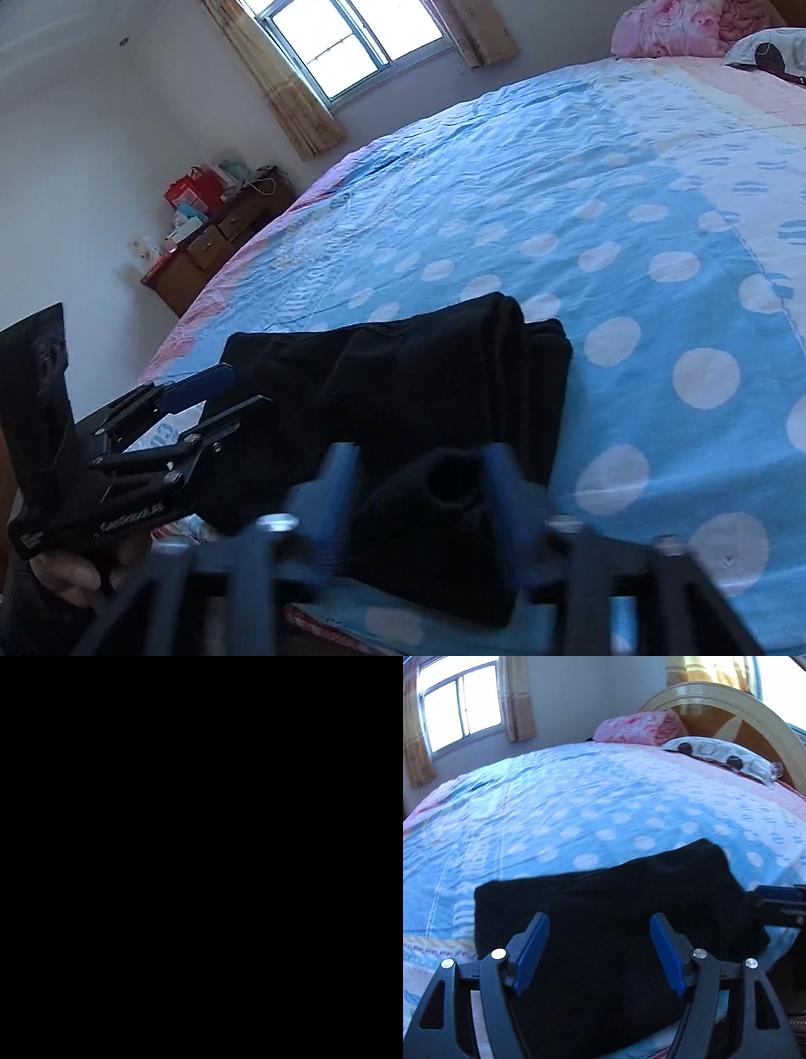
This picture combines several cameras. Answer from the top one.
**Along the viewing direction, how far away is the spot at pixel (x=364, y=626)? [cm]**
13.3 cm

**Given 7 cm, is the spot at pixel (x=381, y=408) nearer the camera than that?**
no

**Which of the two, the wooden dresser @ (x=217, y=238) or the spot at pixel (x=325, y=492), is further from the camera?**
the wooden dresser @ (x=217, y=238)

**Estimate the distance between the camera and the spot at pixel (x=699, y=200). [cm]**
18.4 cm

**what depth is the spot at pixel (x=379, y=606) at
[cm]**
13.7 cm

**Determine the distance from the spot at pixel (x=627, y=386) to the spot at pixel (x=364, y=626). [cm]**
16.8 cm

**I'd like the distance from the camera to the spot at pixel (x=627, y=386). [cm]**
14.0 cm

